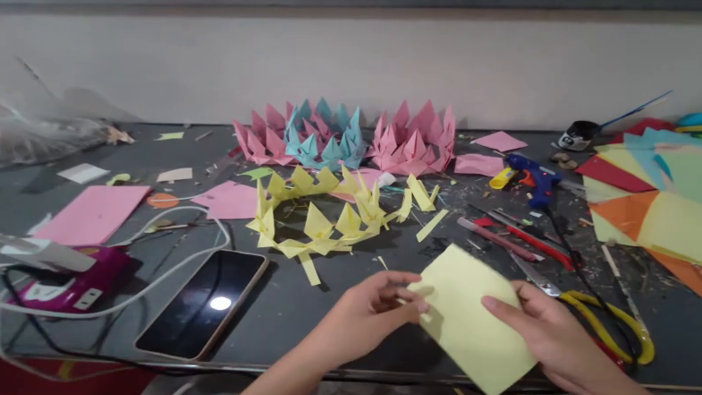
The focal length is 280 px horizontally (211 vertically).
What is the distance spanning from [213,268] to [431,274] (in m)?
0.264

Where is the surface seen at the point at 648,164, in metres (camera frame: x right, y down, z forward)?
(0.531, -0.081, 0.458)

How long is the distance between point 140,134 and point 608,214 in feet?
2.882

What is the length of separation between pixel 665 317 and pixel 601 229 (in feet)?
0.521

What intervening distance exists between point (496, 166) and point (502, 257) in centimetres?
25.4

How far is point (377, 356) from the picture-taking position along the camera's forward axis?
0.245m

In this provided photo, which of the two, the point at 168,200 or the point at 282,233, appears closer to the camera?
the point at 282,233

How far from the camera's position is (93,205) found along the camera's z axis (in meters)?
0.497

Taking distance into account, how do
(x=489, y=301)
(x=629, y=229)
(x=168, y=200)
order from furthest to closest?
(x=168, y=200)
(x=629, y=229)
(x=489, y=301)

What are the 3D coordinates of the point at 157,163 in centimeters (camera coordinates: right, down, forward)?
(-34.2, -7.1, 58.9)

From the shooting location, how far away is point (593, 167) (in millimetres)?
472

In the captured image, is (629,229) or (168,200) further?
(168,200)

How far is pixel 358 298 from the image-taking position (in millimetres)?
223

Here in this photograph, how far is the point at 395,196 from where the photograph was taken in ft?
1.488

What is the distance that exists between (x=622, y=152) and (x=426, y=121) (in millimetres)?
381

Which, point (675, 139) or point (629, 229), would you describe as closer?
point (629, 229)

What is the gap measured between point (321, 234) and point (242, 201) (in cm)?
19.3

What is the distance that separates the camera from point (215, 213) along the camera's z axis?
0.451 m

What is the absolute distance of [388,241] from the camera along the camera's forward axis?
0.375 m

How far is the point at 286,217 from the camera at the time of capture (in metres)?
0.437

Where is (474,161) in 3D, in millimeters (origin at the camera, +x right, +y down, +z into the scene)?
(224, -85, 508)

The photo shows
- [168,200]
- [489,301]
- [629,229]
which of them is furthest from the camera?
[168,200]

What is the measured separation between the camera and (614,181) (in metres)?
0.437
